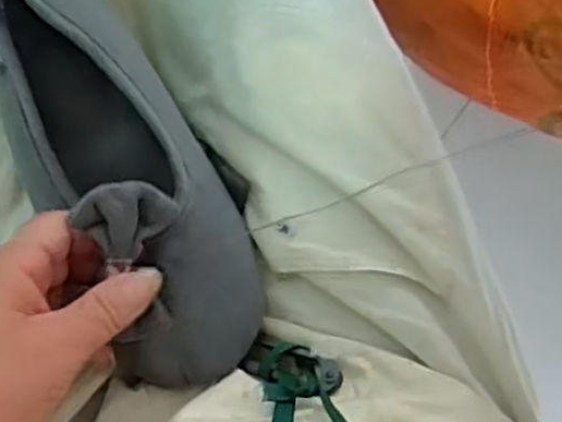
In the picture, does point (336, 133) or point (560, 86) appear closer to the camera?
point (336, 133)

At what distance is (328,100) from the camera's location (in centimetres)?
38.6

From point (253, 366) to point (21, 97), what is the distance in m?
0.181

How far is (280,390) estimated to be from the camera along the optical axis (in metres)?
0.349

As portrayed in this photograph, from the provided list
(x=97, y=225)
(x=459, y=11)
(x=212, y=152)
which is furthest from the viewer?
(x=459, y=11)

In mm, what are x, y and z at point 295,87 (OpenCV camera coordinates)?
(8, -65, 385)

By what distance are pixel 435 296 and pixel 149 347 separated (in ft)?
0.503

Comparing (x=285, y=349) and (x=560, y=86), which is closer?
(x=285, y=349)

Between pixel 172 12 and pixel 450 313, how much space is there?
0.766 feet

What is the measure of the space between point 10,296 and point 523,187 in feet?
2.561

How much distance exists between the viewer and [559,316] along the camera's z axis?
0.944 m

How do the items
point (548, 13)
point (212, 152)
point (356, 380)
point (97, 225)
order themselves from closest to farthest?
point (97, 225), point (356, 380), point (212, 152), point (548, 13)

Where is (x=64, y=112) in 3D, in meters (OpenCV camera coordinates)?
(-0.118, -0.054, 0.404)

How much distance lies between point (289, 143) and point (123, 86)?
89mm

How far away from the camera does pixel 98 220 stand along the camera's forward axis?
13.50 inches

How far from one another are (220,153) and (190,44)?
0.066m

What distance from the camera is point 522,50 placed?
0.574m

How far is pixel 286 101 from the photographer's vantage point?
1.265 feet

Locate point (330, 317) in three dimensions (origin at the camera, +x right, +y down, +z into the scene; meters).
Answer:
(0.027, 0.058, 0.403)

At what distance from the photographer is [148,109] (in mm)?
372

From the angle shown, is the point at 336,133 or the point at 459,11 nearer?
the point at 336,133

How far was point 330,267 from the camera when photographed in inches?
15.39

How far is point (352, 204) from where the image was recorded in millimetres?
386
